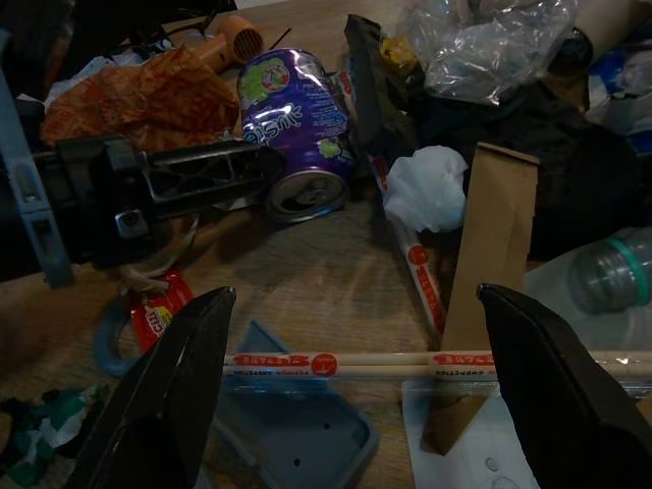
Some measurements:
Q1. Not the pixel distance, the real one: how far is pixel (442, 283) from the crumpled white wad seen at (428, 187)? Roughly is fine. Say it as you would aloud.
A1. five centimetres

Q2. Given the crumpled white wad seen at (428, 187) and pixel (168, 34), return the one farther from the camera.
A2. pixel (168, 34)

Q3. How far into the scene is pixel (270, 473), counting from the camera? Roughly is fine. Say it as you would aloud.
A3. sixteen centimetres

Q4. Is pixel (509, 199) more than 10 centimetres from where the picture was taken? Yes or no?
A4. yes

Q5. How far is pixel (226, 243) from where the picture was taken? Roughly is fine. Say it as you would aloud.
A5. twenty-six centimetres

Q6. Which is farther from the spot the photo was taken from, pixel (437, 266) or pixel (426, 432)?
A6. pixel (437, 266)

Q7. Could you check if pixel (442, 283) is closer to the camera than 37 centimetres? Yes or no?
A7. yes

Q8. In the actual world, pixel (226, 243) is how far from pixel (168, 34)? Roughly is fine. Say it as you would aloud.
A8. thirty-eight centimetres

